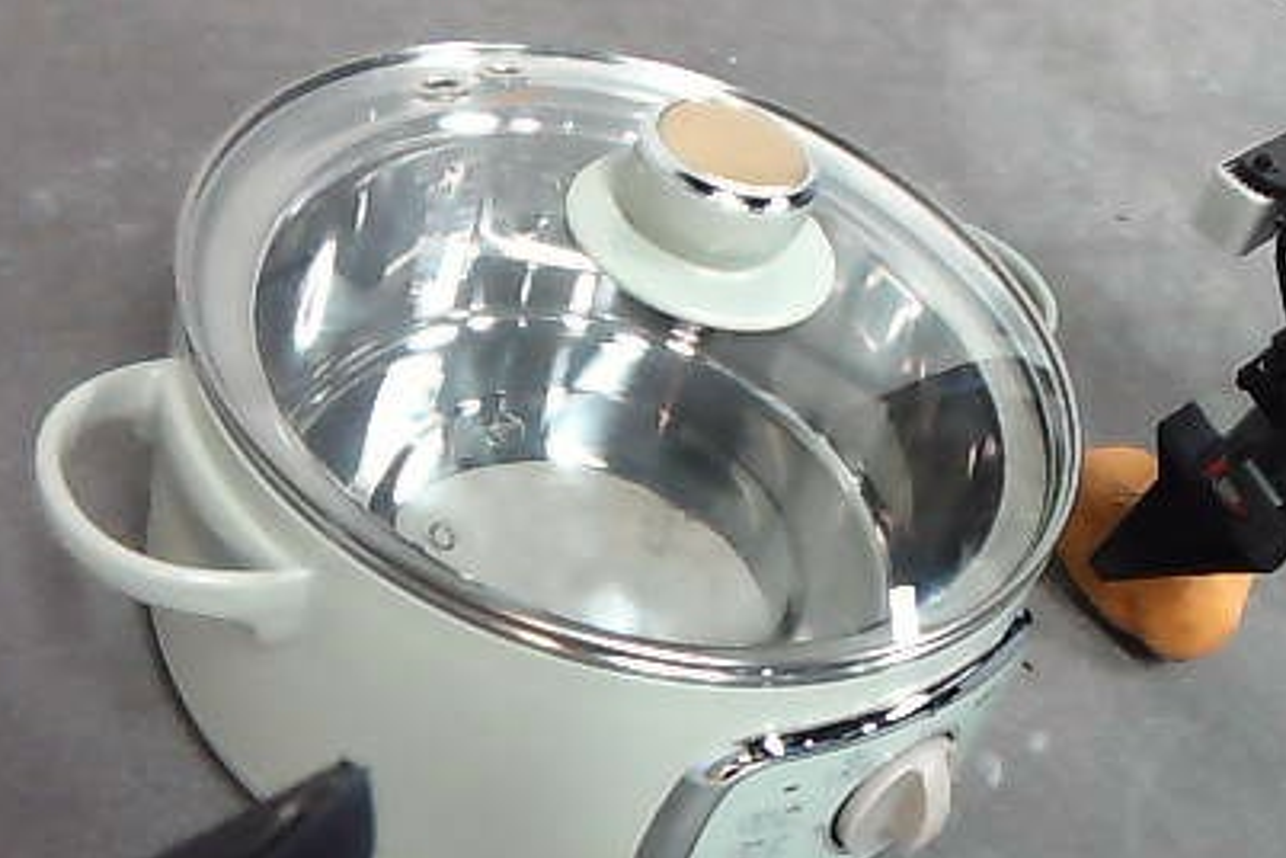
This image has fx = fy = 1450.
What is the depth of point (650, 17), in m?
0.784
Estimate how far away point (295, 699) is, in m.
0.342
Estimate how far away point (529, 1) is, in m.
0.752
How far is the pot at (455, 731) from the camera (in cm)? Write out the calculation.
Physical size ~ 22.4 cm
Opposite edges: (176, 240), (963, 732)
Size in the image = sqrt((963 - 176)**2 + (732 - 240)**2) = 928 px
Depth = focal length * physical size / size in the image = 1450 * 22.4 / 928 = 35.0 cm
